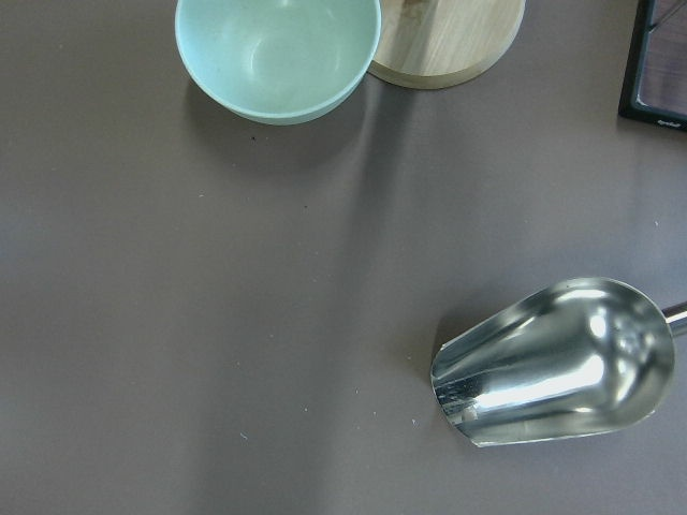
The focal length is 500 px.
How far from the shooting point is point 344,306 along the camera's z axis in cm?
35.8

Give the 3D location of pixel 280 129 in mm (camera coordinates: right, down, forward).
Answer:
(-48, -96, 375)

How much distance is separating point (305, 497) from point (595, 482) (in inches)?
7.83

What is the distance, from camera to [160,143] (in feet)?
1.230

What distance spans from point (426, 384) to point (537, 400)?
73mm

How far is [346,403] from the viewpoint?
34.9 cm

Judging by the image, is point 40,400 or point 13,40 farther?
point 13,40

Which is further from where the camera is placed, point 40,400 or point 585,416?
point 40,400

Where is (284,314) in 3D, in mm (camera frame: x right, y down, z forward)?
(-43, 43, 358)

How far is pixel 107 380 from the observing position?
0.354 metres

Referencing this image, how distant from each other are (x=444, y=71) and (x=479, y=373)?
0.719 feet

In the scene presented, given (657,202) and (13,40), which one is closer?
(657,202)

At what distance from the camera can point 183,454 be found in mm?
347

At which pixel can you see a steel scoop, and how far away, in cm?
(559, 365), 32.5 cm

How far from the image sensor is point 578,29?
0.380 m

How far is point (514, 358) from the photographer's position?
0.330m

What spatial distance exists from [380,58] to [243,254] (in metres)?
0.178

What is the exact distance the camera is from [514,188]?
36.5 centimetres
